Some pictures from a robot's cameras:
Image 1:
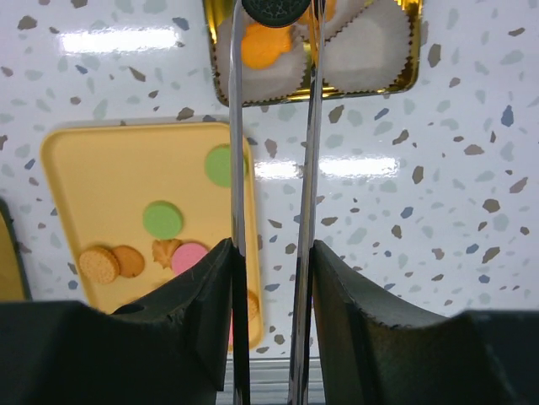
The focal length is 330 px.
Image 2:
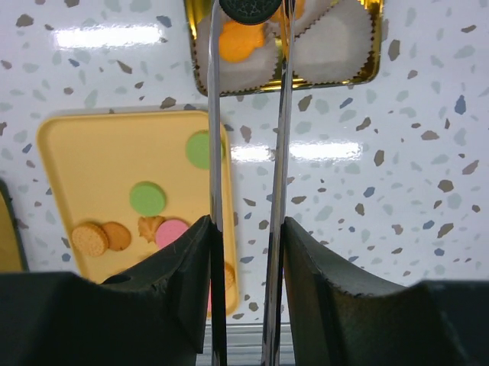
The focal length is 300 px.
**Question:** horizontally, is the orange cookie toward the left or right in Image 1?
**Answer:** left

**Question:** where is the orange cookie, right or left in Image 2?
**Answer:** left

